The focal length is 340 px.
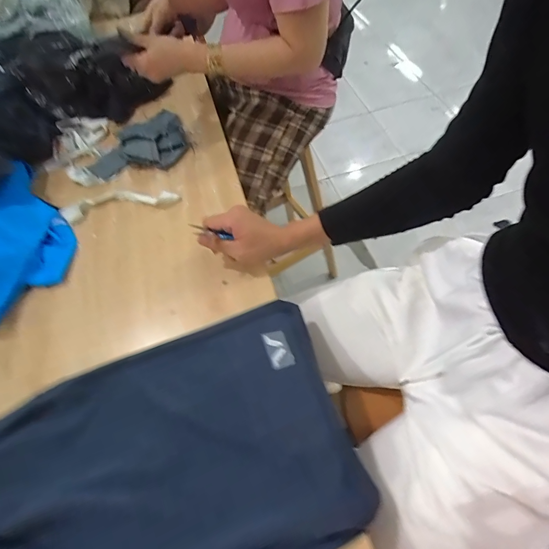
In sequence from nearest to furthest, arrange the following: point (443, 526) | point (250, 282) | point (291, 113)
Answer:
point (443, 526), point (250, 282), point (291, 113)

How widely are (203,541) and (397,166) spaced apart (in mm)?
1875

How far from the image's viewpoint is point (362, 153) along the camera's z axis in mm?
1799

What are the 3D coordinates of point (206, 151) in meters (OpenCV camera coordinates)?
(-0.147, -0.264, 0.734)

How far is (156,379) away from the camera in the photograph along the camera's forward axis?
0.46 m

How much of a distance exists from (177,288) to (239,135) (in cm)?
37.1

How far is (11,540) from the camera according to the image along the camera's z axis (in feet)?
1.22

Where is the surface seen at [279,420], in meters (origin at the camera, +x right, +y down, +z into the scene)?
(0.007, 0.190, 0.446)

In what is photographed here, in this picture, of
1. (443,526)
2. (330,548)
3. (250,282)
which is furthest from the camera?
(250,282)

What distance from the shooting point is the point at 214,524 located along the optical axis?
0.38m

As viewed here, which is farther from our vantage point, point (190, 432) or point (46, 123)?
point (46, 123)

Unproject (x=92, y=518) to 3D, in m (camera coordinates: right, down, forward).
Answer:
(-0.204, 0.273, 0.382)

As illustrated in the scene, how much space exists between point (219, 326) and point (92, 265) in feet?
0.92

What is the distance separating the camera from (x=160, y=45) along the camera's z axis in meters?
0.61

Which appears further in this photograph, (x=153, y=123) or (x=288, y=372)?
(x=153, y=123)

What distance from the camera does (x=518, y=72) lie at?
34.6 centimetres

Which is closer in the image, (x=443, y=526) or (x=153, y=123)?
(x=443, y=526)

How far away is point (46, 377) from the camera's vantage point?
1.665ft

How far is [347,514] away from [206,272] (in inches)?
14.87

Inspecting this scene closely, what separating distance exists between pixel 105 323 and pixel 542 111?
640mm

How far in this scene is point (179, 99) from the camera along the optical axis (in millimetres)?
848

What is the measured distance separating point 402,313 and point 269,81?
0.51 meters

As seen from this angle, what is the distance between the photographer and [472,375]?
415 mm
